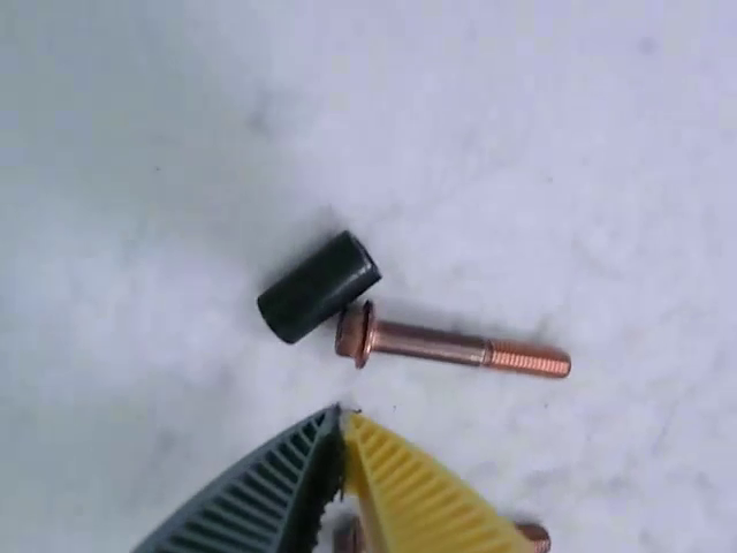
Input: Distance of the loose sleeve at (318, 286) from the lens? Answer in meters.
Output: Somewhere near 0.133 m.
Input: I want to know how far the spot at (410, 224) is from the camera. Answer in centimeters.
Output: Around 14.1 cm.
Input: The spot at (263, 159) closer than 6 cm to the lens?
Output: No
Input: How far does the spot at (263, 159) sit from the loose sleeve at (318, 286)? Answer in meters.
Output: 0.035 m
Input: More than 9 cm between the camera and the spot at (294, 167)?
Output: Yes
